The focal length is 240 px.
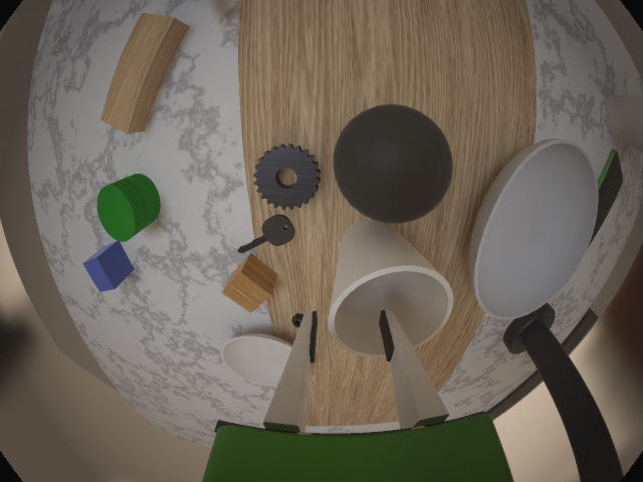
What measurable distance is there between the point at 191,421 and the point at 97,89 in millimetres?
704

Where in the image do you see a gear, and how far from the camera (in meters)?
(273, 182), 0.153 meters

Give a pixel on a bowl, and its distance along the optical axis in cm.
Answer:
(256, 357), 25.1 cm

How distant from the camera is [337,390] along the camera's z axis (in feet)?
0.952

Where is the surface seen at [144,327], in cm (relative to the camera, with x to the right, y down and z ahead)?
(-24.6, 12.1, 25.2)

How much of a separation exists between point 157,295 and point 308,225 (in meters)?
0.196

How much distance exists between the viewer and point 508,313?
16.8 centimetres

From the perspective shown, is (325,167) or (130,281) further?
(130,281)

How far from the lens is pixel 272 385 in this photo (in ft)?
0.820

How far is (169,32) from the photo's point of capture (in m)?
0.094

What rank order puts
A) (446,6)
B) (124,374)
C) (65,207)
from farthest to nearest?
(124,374) > (65,207) > (446,6)

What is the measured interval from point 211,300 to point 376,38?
0.870 feet

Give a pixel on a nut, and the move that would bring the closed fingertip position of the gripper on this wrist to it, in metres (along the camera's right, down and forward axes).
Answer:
[295,319], offset (-0.039, 0.032, 0.087)

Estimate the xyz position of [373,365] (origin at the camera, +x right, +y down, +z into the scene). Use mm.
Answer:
(63, 151, 260)

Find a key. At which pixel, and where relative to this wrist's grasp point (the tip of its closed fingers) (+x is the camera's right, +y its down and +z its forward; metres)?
(272,233), offset (-0.052, -0.048, 0.051)

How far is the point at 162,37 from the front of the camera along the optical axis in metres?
0.093

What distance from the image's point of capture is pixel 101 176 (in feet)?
0.517

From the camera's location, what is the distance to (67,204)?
0.555ft

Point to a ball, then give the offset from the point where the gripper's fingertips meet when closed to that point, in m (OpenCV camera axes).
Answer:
(393, 164), offset (0.015, -0.074, -0.033)

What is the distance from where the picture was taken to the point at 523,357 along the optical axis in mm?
290

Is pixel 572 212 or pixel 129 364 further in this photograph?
pixel 129 364

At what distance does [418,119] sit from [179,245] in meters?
0.208

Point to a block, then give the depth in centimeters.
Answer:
(250, 283), 16.7 centimeters
